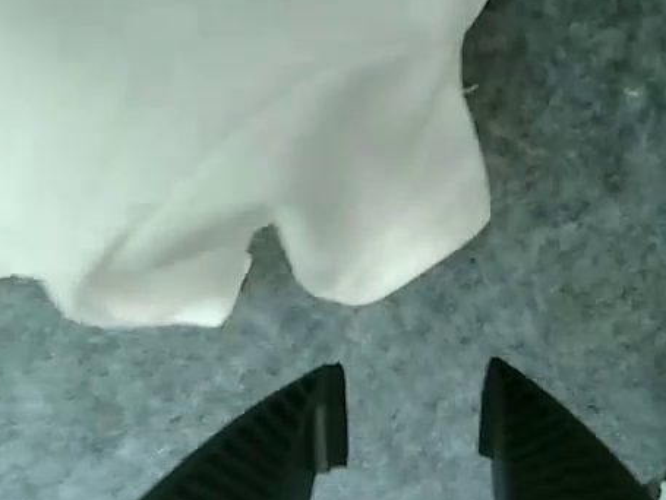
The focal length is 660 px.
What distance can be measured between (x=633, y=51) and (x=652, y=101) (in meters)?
0.01

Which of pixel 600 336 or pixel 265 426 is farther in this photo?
pixel 600 336

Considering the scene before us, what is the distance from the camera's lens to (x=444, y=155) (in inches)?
5.53

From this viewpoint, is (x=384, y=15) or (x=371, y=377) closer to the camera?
(x=384, y=15)

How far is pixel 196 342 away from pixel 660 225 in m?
0.12

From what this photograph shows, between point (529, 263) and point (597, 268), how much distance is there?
0.02 metres

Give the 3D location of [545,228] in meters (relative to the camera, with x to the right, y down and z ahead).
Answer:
(0.053, -0.005, 0.165)

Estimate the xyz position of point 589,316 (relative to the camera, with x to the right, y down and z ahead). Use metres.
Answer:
(0.072, 0.019, 0.184)

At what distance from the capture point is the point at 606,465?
0.319ft

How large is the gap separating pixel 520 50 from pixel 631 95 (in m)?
0.03

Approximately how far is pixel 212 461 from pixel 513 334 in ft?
0.34

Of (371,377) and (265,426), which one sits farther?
(371,377)

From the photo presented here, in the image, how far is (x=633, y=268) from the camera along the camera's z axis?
0.18 m

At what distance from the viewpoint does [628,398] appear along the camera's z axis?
0.674 ft

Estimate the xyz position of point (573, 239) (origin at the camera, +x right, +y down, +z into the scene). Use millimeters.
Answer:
(62, -3, 168)

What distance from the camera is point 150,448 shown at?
179 mm

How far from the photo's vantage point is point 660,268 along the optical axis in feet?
0.59

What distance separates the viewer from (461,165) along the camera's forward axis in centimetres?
14.2

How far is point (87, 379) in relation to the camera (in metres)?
0.16

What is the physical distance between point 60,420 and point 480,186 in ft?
0.38

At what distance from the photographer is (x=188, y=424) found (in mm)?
177
